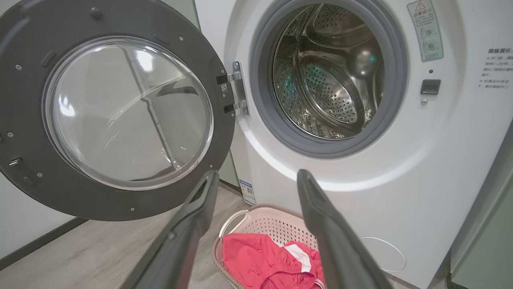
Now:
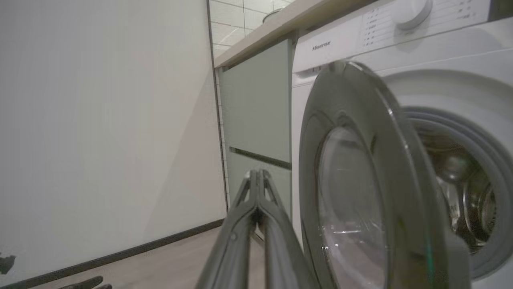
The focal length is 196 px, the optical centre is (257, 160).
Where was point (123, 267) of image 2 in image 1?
[71, 239]
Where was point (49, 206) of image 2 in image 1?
out of view
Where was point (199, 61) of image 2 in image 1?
out of view
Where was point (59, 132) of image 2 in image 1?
out of view
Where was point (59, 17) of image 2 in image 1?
out of view
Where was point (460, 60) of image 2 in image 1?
out of view
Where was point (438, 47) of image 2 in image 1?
out of view
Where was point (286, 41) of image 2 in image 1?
out of view
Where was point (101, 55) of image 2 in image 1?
out of view
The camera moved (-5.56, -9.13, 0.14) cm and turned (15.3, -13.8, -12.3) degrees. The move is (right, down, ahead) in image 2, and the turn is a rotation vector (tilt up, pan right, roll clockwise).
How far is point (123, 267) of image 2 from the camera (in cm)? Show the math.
Same point in image 1: (71, 239)
Lens distortion: too large to triangulate
Estimated depth ≈ 91.7 cm
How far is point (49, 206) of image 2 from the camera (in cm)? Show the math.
Same point in image 1: out of view, so can't triangulate
Estimated depth ≈ 81.0 cm
